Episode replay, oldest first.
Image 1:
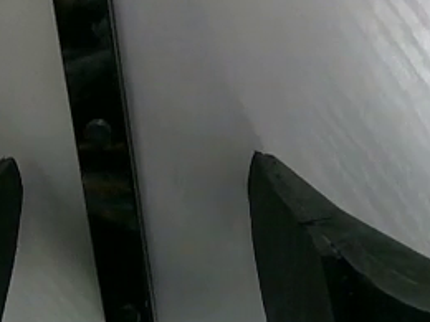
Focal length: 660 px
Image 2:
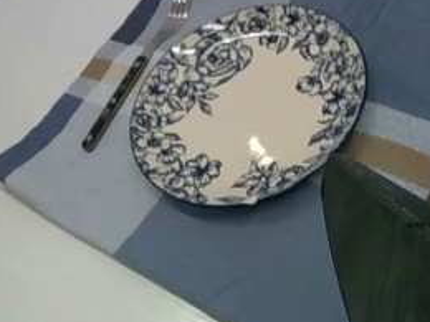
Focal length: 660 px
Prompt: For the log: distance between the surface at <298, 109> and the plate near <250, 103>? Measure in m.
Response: I'd say 0.046 m.

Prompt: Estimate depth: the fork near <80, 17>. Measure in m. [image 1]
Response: That's 0.137 m.

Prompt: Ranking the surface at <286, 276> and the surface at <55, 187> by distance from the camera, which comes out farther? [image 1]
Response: The surface at <55, 187> is further.

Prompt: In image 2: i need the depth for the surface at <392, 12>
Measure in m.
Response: It's roughly 0.577 m from the lens.

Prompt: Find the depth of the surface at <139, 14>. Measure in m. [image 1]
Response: Somewhere near 0.142 m.

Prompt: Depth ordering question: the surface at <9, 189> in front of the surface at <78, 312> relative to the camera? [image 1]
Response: yes

